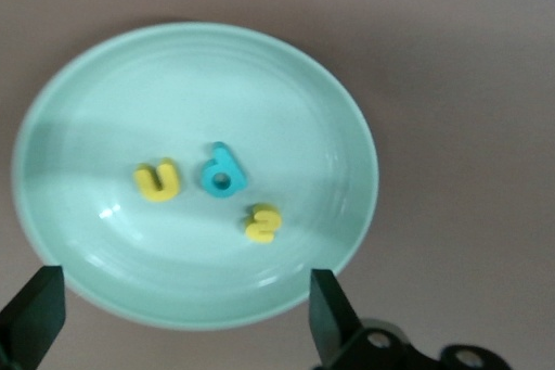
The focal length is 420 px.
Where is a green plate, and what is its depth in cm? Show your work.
Pixel: (140, 91)
Endpoints: (12, 176), (377, 176)
Apparent size = 377 - 12 = 365 px
Physical size ~ 19.7 cm
Depth = focal length * physical size / apparent size = 420 * 19.7 / 365 = 22.7 cm
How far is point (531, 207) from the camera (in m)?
0.275
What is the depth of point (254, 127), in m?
0.236
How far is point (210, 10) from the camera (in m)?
0.217
